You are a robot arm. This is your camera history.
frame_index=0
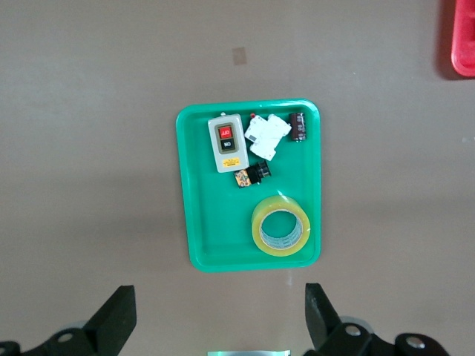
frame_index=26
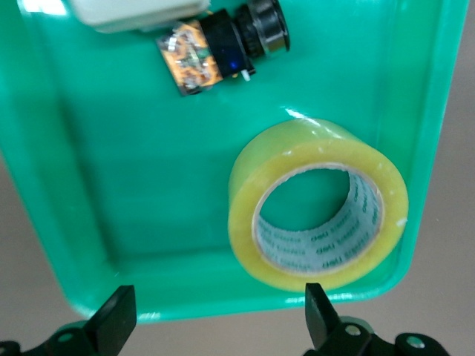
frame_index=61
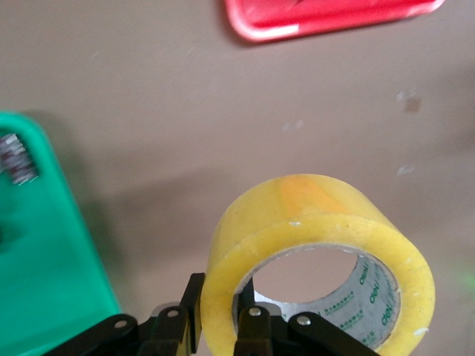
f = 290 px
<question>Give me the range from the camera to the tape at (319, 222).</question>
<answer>12 centimeters</answer>
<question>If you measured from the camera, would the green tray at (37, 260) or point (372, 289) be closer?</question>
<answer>point (372, 289)</answer>
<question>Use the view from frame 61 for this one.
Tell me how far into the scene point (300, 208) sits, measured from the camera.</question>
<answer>12 centimeters</answer>
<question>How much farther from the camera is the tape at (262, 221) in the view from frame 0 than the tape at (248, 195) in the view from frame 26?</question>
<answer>38 centimeters</answer>
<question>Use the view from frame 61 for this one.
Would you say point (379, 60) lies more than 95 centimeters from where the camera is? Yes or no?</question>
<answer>no</answer>
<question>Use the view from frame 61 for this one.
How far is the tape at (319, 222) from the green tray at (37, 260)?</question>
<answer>39 centimeters</answer>
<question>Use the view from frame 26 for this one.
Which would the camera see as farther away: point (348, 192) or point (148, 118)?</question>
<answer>point (348, 192)</answer>
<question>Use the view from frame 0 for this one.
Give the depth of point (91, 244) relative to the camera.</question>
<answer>60 centimeters</answer>
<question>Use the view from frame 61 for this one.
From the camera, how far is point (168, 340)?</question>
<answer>10 centimeters</answer>
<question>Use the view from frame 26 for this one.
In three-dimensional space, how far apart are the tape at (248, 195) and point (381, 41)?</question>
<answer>13 centimeters</answer>
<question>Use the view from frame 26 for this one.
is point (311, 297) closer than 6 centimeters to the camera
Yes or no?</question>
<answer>no</answer>
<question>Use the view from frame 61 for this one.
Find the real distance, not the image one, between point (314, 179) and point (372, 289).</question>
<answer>7 centimeters</answer>
